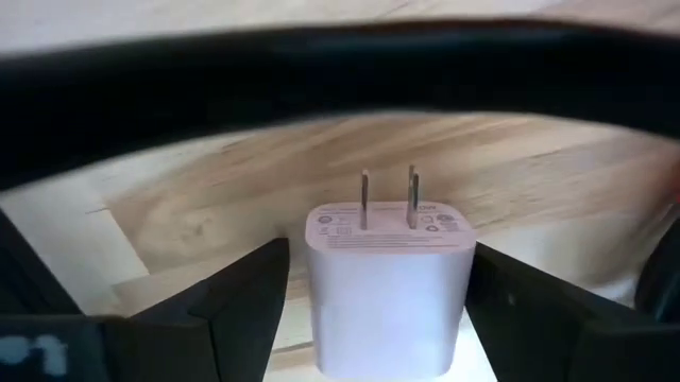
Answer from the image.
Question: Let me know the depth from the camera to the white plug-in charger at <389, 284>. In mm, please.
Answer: Roughly 84mm from the viewpoint.

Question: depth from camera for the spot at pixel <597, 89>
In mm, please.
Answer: Somewhere near 92mm.

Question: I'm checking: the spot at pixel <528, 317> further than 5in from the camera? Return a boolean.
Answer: false

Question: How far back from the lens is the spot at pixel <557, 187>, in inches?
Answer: About 4.1in from the camera.

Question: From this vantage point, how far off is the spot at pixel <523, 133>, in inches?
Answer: 3.8in, roughly.

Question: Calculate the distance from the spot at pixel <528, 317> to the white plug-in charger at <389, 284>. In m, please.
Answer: About 0.030m, straight-line.

